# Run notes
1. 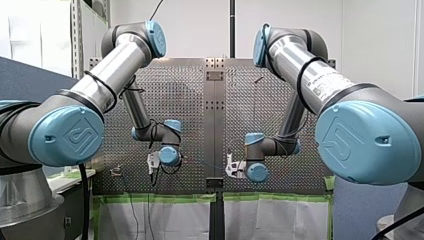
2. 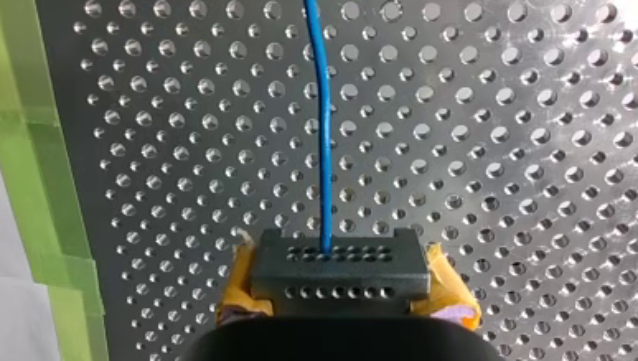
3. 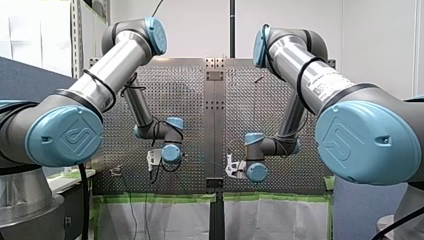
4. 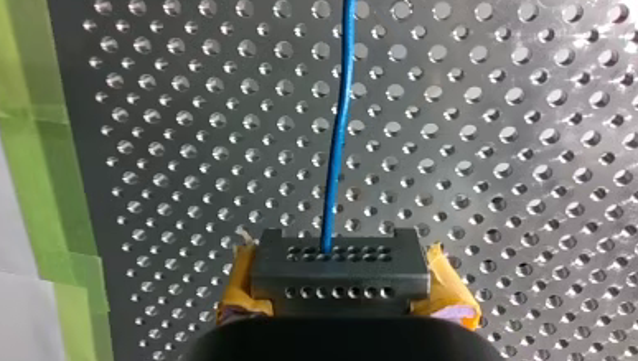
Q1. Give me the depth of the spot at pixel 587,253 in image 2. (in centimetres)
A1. 27.6 cm.

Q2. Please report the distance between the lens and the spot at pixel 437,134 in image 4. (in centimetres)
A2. 26.6 cm.

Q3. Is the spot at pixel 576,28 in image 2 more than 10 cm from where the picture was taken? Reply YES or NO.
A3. YES.

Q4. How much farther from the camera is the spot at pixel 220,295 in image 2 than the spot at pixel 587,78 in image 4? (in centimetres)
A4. 9.2 cm.

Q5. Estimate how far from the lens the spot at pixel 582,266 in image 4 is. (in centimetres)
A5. 27.8 cm.

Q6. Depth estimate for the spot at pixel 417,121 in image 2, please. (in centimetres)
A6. 26.5 cm.

